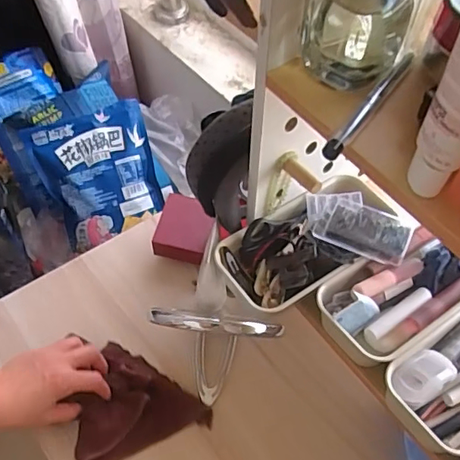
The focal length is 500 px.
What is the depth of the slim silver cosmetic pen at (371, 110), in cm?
35.5
